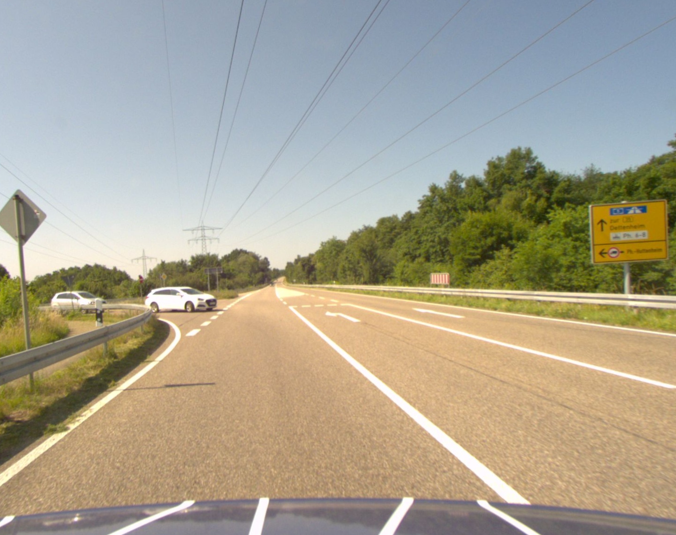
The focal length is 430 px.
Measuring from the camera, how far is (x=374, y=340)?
11405 millimetres

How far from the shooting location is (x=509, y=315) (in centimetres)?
1666

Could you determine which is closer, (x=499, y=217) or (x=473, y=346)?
(x=473, y=346)

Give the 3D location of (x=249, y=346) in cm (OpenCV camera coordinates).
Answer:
(-238, 207, 1080)

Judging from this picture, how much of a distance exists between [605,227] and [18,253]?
16316 millimetres

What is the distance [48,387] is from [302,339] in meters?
6.56

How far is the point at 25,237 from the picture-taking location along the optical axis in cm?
535

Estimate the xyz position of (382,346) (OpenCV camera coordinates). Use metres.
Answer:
(0.96, 1.88, 10.32)

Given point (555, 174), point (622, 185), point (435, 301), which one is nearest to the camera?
point (435, 301)

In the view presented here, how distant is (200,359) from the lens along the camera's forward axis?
29.4 feet

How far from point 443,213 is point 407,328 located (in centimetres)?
4697

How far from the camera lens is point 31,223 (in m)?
5.36

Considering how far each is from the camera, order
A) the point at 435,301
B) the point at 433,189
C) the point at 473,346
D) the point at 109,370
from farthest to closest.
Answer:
the point at 433,189, the point at 435,301, the point at 473,346, the point at 109,370

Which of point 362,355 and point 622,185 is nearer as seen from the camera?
point 362,355

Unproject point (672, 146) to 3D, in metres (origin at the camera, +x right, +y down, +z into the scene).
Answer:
(47.00, -17.14, 71.68)

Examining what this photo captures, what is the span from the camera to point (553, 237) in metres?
34.0

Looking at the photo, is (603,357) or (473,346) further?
(473,346)

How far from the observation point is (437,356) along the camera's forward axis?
9.07 meters

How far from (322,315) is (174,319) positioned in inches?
280

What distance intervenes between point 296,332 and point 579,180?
204 ft

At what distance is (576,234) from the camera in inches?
1235

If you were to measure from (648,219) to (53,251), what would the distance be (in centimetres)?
1699

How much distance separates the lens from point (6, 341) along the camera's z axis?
32.6 feet
